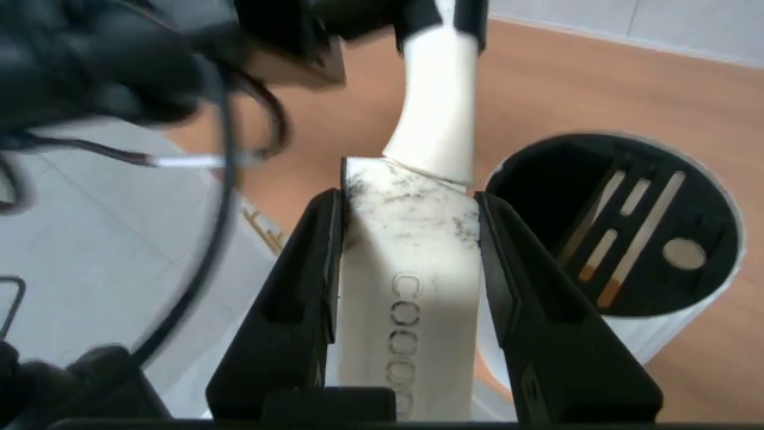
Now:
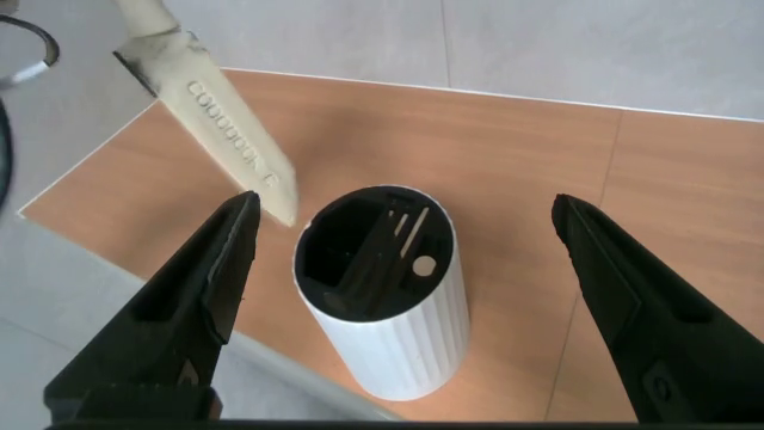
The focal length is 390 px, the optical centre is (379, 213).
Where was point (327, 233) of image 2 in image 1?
[526, 184]
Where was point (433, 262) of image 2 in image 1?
[701, 250]
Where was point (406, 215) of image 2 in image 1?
[645, 181]
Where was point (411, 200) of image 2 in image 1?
[656, 158]
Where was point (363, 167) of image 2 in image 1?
[506, 120]
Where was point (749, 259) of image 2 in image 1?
out of view
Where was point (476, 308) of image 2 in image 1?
hidden
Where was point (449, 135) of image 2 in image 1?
[620, 97]
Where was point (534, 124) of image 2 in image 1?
[748, 97]
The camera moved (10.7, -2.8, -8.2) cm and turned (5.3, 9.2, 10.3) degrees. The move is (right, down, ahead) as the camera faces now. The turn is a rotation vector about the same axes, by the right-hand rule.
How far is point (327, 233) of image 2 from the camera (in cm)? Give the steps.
In image 1: (526, 184)
Lens distortion: small
Without the rotation = (526, 184) rotated by (-5.3, -9.2, -10.3) degrees = (454, 201)
Parallax in x = 454 − 327 = 127 px
Pixels from centre = 454 − 379 = 75 px
Depth = (focal length × move right − pixels from centre × move ahead) ÷ parallax = (390 × 10.7 − 75 × (-8.2)) ÷ 127 = (4173 − (-615)) ÷ 127 = 4788 ÷ 127 = 37.7 cm
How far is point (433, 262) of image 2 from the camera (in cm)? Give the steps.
In image 1: (701, 250)
Lens distortion: small
Without the rotation = (701, 250) rotated by (-5.3, -9.2, -10.3) degrees = (613, 233)
Parallax in x = 613 − 433 = 180 px
Pixels from centre = 613 − 379 = 234 px
Depth = (focal length × move right − pixels from centre × move ahead) ÷ parallax = (390 × 10.7 − 234 × (-8.2)) ÷ 180 = (4173 − (-1918.8)) ÷ 180 = 6091.8 ÷ 180 = 33.8 cm
